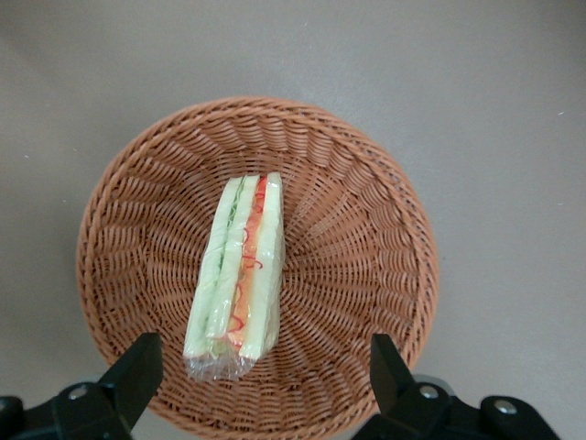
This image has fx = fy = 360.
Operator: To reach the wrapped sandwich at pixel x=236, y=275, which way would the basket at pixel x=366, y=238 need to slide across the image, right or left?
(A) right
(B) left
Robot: B
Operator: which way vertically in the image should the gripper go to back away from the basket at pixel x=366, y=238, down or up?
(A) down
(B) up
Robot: A
